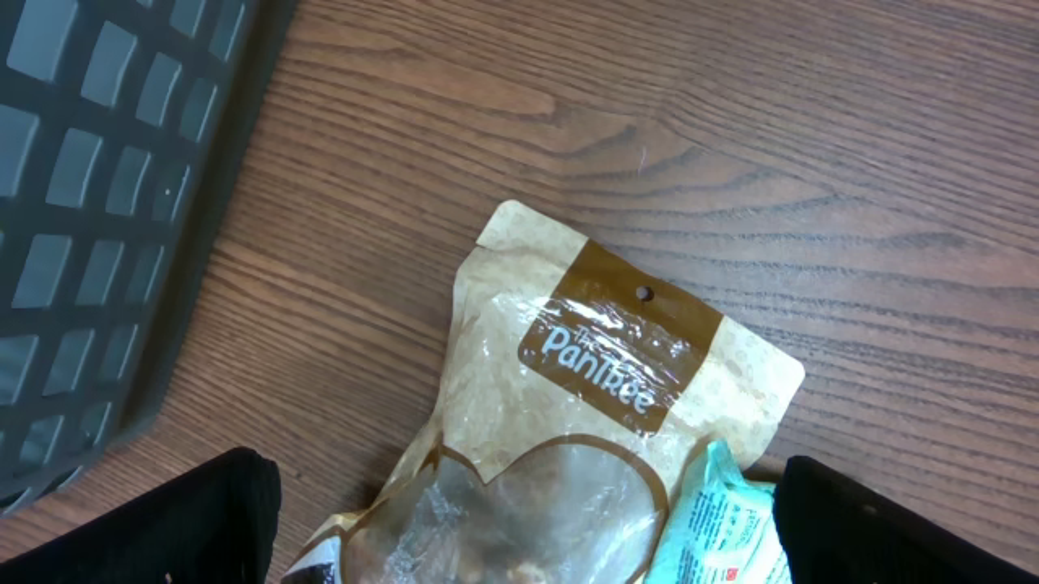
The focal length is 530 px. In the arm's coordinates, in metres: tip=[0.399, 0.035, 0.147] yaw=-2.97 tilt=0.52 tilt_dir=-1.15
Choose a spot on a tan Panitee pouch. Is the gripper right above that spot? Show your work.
Tan Panitee pouch: pixel (604, 373)
Going straight down, the gripper lands at: (559, 386)
Error right in the image ≈ 0.019 m
Error up in the image ≈ 0.006 m
Image right, in the arm's axes = (cos(yaw), sin(yaw)) = (cos(-2.97), sin(-2.97)) = (-0.985, -0.171)
Image up, in the arm's axes = (-sin(yaw), cos(yaw)) = (0.171, -0.985)
Move = error right * image right + error up * image up = 0.019 * (-0.985, -0.171) + 0.006 * (0.171, -0.985) = (-0.018, -0.009) m
Goal = tip + move = (0.399, 0.035) + (-0.018, -0.009) = (0.381, 0.026) m
Distance to move = sqrt((-0.018)^2 + (-0.009)^2) = 0.02012 m
Lined up (within 0.02 m)? 0.02012 >= 0.02, so no
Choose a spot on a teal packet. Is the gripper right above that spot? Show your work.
Teal packet: pixel (719, 545)
Going straight down, the gripper lands at: (559, 386)
Error right in the image ≈ 0.064 m
Error up in the image ≈ -0.059 m
Image right, in the arm's axes = (cos(yaw), sin(yaw)) = (cos(-2.97), sin(-2.97)) = (-0.985, -0.171)
Image up, in the arm's axes = (-sin(yaw), cos(yaw)) = (0.171, -0.985)
Move = error right * image right + error up * image up = 0.064 * (-0.985, -0.171) + (-0.059) * (0.171, -0.985) = (-0.073, 0.047) m
Goal = tip + move = (0.399, 0.035) + (-0.073, 0.047) = (0.326, 0.082) m
Distance to move = sqrt((-0.073)^2 + 0.047^2) = 0.087 m
Lined up (within 0.02 m)? 0.087 >= 0.02, so no
